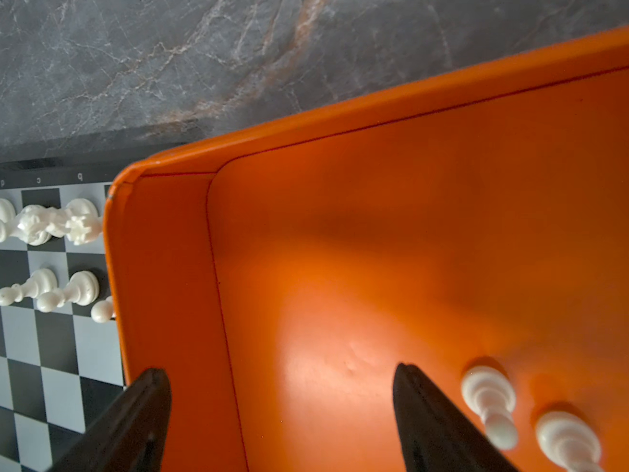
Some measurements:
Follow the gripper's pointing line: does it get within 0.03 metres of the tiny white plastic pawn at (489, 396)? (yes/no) No.
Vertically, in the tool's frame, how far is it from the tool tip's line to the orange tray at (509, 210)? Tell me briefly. Should be 0.037 metres up.
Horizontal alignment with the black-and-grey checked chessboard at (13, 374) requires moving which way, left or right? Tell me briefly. Hmm, left.
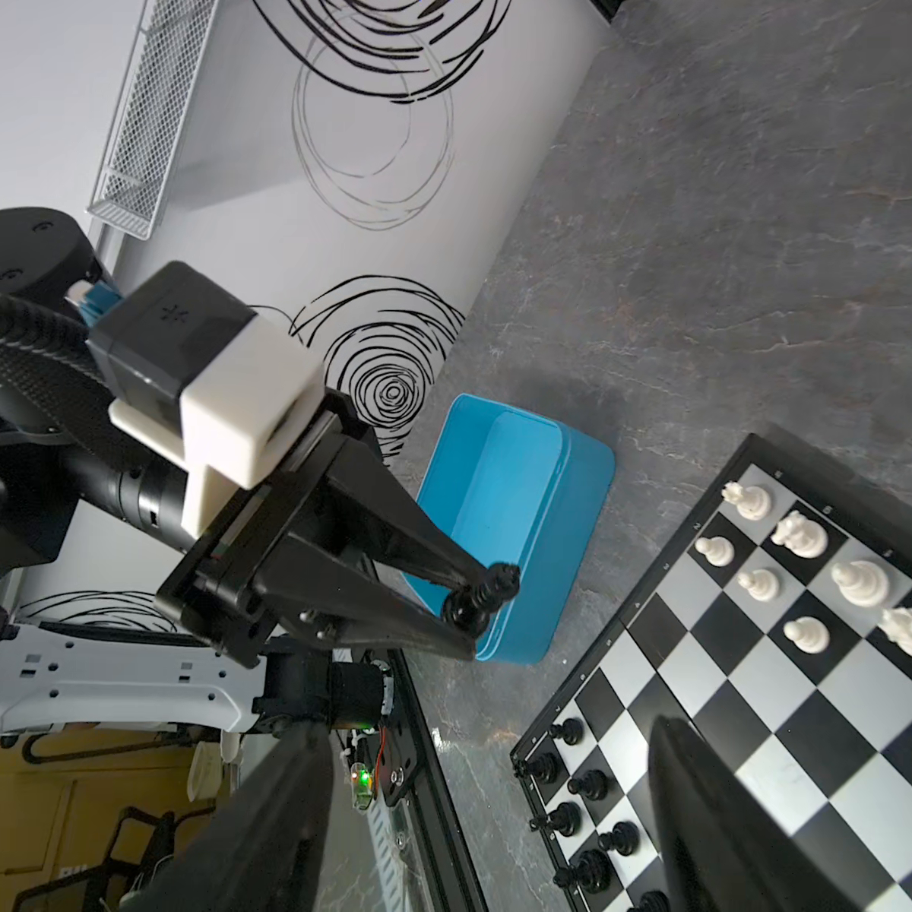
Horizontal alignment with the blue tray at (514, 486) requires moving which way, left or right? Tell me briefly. Hmm, right.
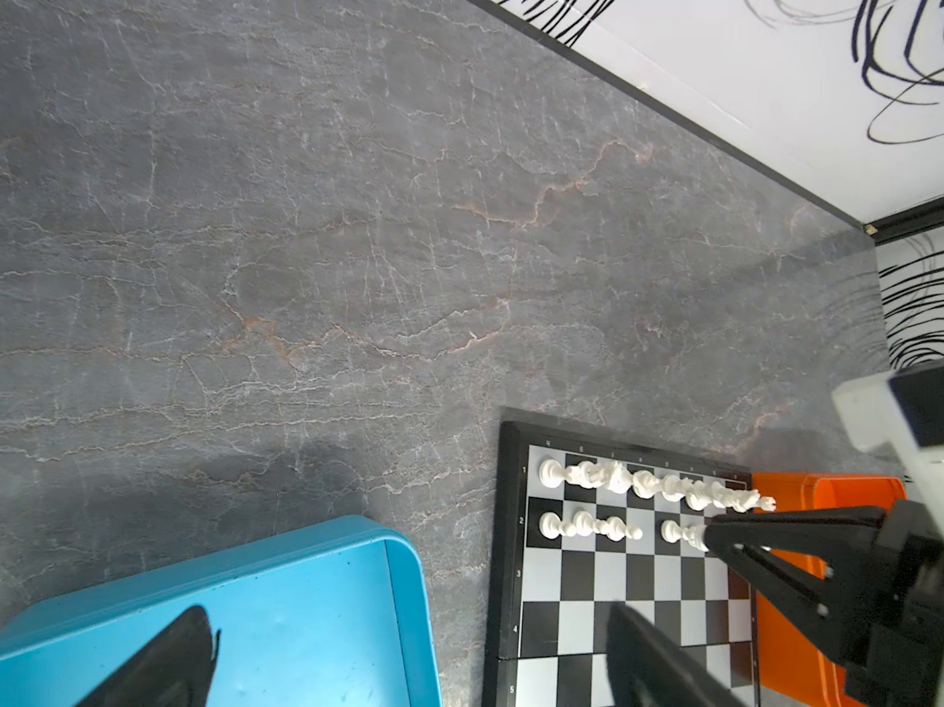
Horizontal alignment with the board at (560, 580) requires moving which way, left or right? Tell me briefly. Hmm, right.
